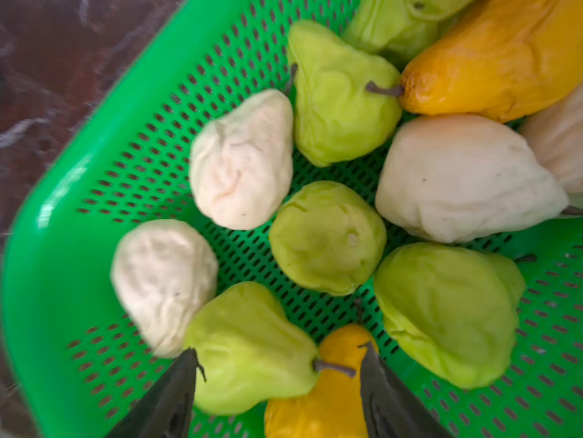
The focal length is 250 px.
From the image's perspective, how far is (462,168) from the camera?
0.421 feet

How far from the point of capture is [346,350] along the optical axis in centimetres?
15.0

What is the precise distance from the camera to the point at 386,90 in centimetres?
13.7

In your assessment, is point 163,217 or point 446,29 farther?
point 163,217

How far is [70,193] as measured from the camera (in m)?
0.14

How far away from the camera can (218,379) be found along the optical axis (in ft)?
0.41

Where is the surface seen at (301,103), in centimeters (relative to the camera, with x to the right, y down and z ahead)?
(0.5, -7.0, 16.0)

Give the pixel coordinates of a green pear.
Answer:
(249, 356)

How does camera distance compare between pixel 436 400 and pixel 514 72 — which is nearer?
pixel 514 72

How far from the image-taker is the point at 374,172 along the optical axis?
0.647ft

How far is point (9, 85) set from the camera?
0.912 feet

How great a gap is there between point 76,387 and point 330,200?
6.76 inches

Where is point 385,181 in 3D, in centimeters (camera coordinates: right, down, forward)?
(5.3, -2.0, 14.4)

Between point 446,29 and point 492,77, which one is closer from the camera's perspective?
point 492,77

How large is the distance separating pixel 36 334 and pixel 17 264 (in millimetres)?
39

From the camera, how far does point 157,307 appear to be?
146 mm

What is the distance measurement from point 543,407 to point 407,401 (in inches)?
3.77

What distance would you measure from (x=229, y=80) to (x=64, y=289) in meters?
0.16
